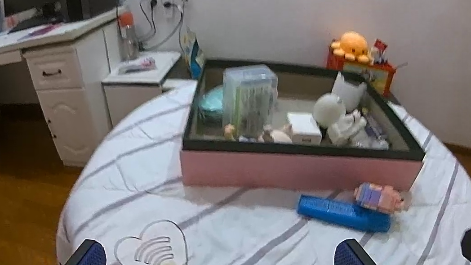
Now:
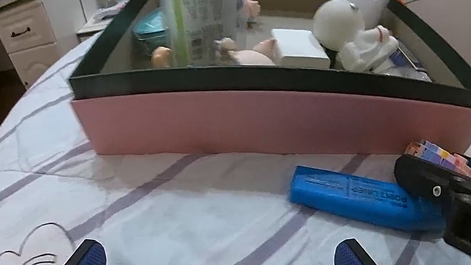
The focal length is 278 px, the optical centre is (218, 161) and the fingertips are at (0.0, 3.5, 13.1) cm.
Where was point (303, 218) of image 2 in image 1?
[305, 221]
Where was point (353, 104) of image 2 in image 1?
[335, 162]
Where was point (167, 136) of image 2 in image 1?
[231, 177]
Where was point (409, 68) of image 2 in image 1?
[374, 137]
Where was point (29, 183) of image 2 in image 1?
[138, 198]
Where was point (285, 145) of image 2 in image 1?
[295, 184]
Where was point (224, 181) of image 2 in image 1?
[263, 202]
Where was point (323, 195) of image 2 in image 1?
[315, 209]
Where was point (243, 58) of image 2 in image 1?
[275, 136]
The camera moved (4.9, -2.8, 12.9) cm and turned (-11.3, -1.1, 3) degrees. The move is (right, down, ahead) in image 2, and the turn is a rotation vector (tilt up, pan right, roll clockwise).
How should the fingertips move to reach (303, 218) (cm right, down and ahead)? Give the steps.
Same point in image 1: (305, 221)
Lens distortion: small
Without the rotation = (305, 221) rotated by (11.3, 1.1, -3) degrees = (311, 161)
Parallax in y = 161 - 218 = -57 px
Pixels from centre = 161 - 161 = 0 px
Depth = (focal length · move down - pixels from centre · move ahead) / parallax = (278 · (-2.8) - 0 · 12.9) / (-57) = (-778.4 - 0) / (-57) = -778.4 / (-57) = 13.7 cm
Right of the camera ≈ 4.4 cm
Down from the camera ≈ 2.9 cm
Offset = (right, down, depth) - fingertips = (4.4, 2.9, 13.7) - (0.0, 3.5, 13.1) = (4.4, -0.6, 0.6) cm
Would the fingertips close on that exact spot? maybe
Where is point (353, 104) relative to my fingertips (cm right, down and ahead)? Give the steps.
Same point in image 1: (335, 162)
Lens distortion: too large to triangulate
Depth by eye ≈ 13.2 cm
Right of the camera ≈ 7.1 cm
Down from the camera ≈ -3.0 cm
Offset = (right, down, depth) - fingertips = (7.1, -3.0, 13.2) - (0.0, 3.5, 13.1) = (7.1, -6.5, 0.1) cm
Would the fingertips close on that exact spot? no
